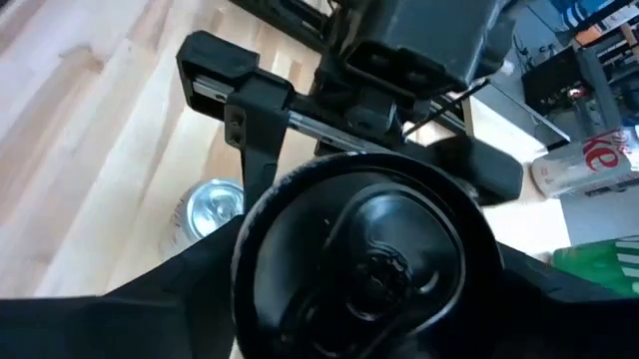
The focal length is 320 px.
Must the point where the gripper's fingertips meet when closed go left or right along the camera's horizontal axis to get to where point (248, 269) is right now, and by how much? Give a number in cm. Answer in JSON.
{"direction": "left", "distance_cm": 2.7}

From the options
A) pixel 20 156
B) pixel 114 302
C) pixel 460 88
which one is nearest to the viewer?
pixel 114 302

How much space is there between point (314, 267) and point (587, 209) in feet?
12.82

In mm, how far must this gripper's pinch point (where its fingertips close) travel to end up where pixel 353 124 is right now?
72

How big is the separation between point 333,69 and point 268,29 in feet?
1.34

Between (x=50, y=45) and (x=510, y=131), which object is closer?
(x=50, y=45)

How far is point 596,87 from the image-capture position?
279.4 centimetres

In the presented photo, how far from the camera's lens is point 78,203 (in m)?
0.30

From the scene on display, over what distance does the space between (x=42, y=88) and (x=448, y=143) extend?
14.78 inches

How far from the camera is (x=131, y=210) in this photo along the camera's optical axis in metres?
0.32

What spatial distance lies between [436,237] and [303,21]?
20.79 inches

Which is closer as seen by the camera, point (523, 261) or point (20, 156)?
point (523, 261)

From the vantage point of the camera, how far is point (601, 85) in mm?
2772

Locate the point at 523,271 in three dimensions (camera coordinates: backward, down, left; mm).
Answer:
(-67, 20, -43)

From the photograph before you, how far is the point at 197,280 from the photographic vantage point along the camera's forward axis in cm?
6.3

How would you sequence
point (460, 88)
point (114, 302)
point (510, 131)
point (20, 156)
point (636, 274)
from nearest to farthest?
1. point (114, 302)
2. point (460, 88)
3. point (20, 156)
4. point (636, 274)
5. point (510, 131)

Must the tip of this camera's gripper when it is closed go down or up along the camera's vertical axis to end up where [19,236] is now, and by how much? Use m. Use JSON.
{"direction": "down", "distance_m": 0.033}

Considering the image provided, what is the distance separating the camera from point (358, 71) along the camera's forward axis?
0.15 metres

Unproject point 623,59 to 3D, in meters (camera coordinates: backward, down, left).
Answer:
(-2.760, -0.998, -2.632)

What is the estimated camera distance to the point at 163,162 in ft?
1.15

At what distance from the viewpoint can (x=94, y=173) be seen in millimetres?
312

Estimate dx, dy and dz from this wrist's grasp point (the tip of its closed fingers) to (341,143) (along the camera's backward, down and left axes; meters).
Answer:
(-0.063, -0.036, -0.003)

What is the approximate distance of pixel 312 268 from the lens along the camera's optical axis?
0.243 feet

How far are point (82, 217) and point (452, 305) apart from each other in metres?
0.33

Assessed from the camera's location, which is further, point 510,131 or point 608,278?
point 510,131

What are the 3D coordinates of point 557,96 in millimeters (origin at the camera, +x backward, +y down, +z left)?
(-2892, -715, -2167)

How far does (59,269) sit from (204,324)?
0.29 meters
